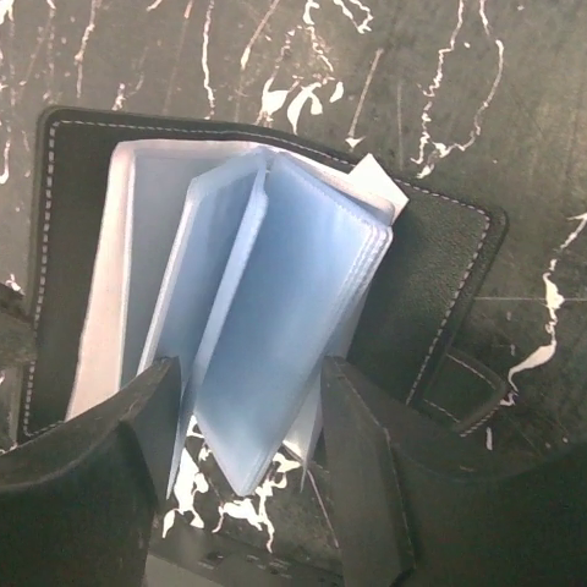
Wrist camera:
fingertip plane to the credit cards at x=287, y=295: 12 millimeters
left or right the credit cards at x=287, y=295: Right
